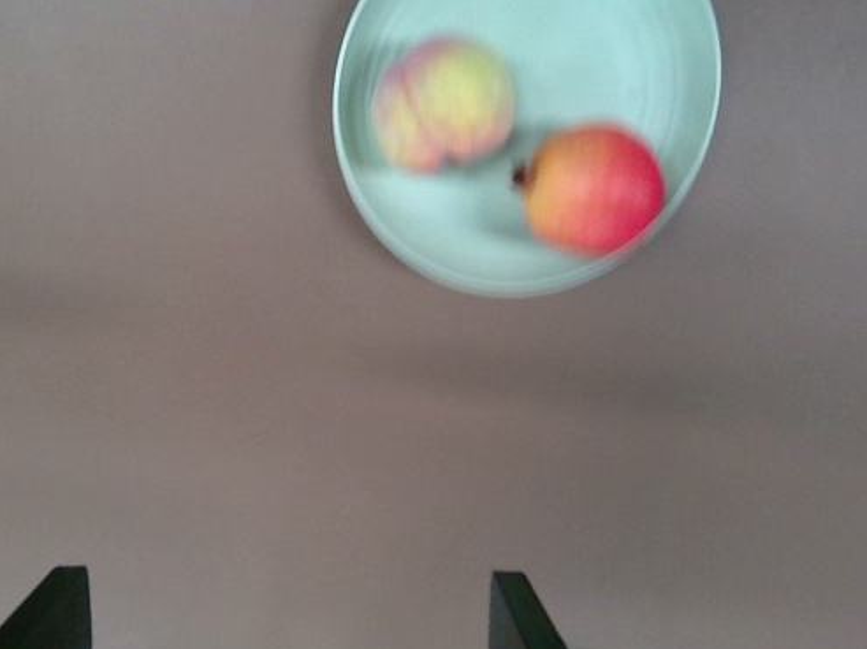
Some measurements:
[request] If this photo were printed mirror-reversed across a two-page spread, which page would the red fruit at (591,190) be on, left or right?
[reply] Left.
[request] If the red fruit at (591,190) were pushed to the left in the image, would it end up nearer the photo's centre?
[reply] Yes.
